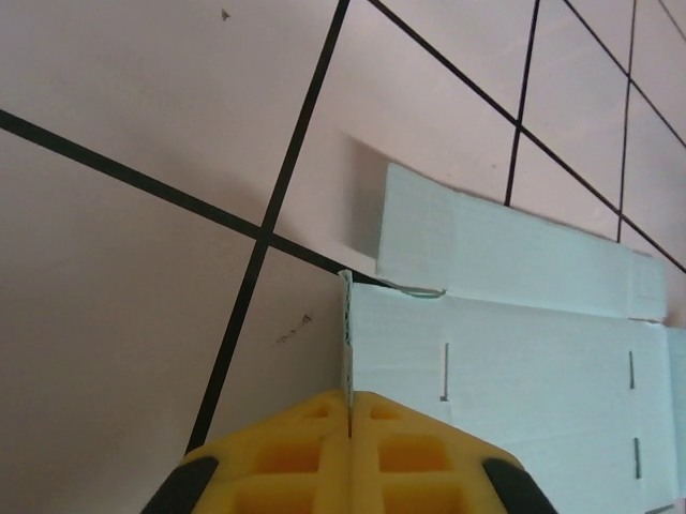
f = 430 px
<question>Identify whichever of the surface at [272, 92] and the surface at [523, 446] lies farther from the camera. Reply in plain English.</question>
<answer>Of the surface at [272, 92] and the surface at [523, 446], the more distant from the viewpoint is the surface at [523, 446].</answer>
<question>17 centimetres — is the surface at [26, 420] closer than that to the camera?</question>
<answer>Yes.</answer>
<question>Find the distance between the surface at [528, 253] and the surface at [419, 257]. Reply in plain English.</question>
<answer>In the real scene, the surface at [528, 253] and the surface at [419, 257] are separated by 6.6 centimetres, point to point.</answer>
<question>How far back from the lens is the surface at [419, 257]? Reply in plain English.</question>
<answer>The camera is separated from the surface at [419, 257] by 15.1 centimetres.</answer>
